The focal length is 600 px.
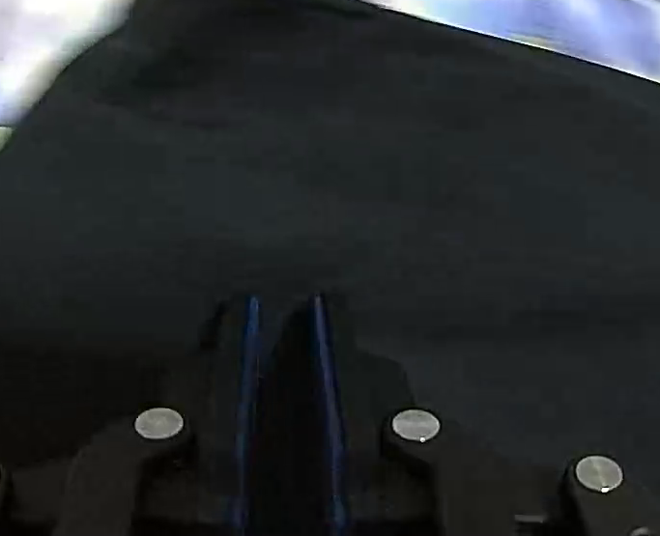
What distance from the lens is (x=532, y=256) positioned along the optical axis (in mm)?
136

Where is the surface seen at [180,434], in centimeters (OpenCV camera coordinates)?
(-1.8, 2.2, 7.2)

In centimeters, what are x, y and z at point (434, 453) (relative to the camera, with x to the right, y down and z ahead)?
(1.4, 2.4, 7.4)

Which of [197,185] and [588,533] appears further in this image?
[197,185]

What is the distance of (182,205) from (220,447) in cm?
8.0

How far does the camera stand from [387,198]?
0.138 m

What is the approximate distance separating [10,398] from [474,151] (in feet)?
0.412

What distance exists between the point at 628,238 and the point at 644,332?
2.4 centimetres

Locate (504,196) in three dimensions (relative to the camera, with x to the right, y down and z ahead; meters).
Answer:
(0.042, -0.016, 0.139)

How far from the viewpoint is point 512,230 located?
0.137 metres

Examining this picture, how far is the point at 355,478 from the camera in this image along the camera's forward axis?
0.235 feet

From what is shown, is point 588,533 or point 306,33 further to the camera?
point 306,33

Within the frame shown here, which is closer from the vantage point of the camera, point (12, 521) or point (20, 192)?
point (12, 521)

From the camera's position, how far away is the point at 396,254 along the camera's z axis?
0.443ft

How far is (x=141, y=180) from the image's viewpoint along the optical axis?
139mm

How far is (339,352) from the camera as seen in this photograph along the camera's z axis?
93 mm

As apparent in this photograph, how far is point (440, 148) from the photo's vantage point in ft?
0.461

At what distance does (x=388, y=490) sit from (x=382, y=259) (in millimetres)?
71

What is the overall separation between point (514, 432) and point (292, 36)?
114 mm

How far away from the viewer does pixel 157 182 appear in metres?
0.140

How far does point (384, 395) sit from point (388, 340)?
4.5 cm
